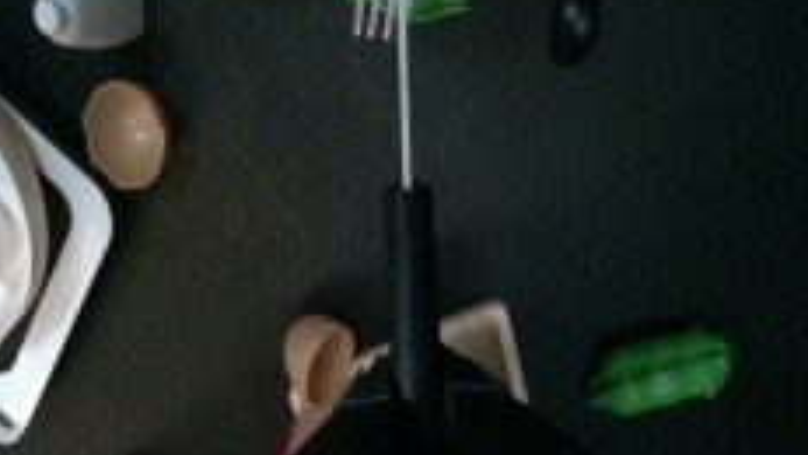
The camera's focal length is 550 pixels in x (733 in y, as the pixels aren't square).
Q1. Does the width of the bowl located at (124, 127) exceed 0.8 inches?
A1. Yep

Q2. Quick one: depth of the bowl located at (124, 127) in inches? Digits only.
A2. 11.5

